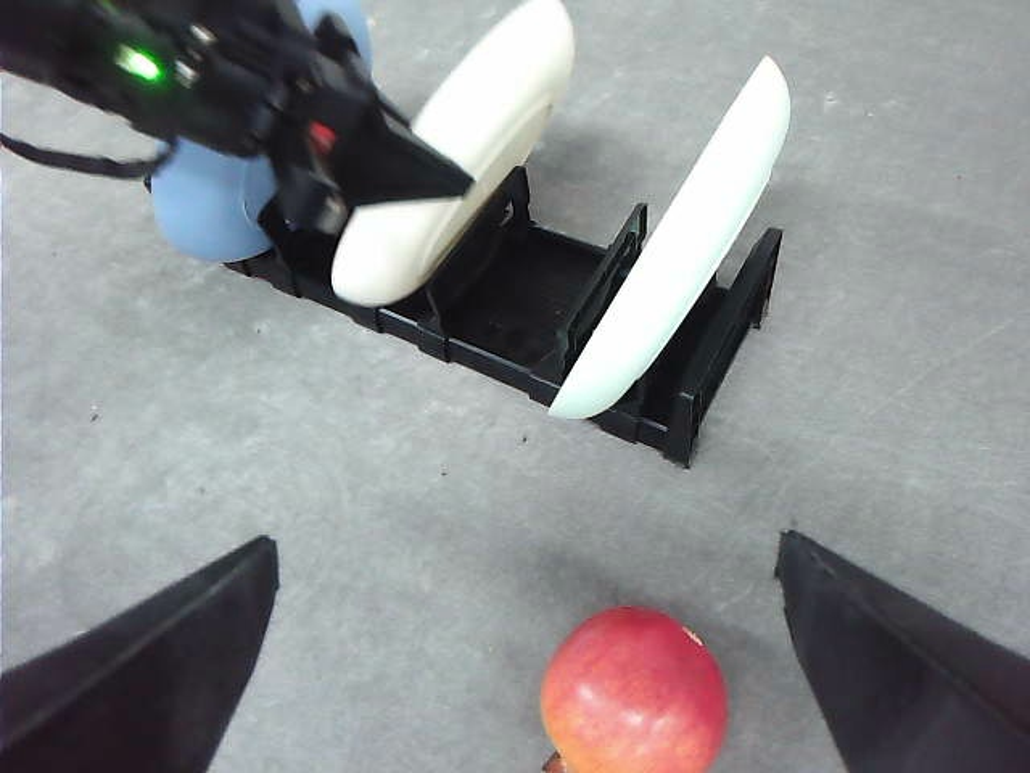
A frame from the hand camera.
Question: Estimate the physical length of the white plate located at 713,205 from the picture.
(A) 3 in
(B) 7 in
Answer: (B) 7 in

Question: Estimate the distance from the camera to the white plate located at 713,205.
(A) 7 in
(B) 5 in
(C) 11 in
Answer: (C) 11 in

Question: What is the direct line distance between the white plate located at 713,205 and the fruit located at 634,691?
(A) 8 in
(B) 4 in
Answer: (A) 8 in

